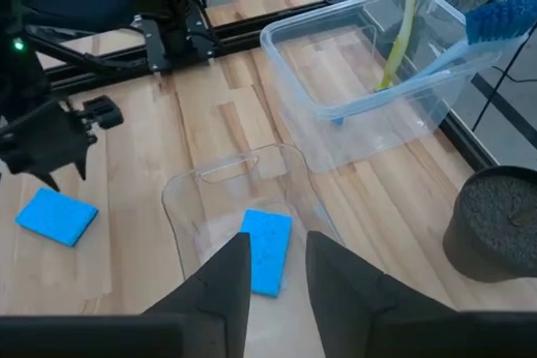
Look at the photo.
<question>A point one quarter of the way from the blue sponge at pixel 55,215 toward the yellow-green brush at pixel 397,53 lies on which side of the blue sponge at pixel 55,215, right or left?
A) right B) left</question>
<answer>A)</answer>
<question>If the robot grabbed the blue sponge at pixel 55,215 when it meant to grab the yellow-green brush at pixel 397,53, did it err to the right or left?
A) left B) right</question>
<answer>A)</answer>
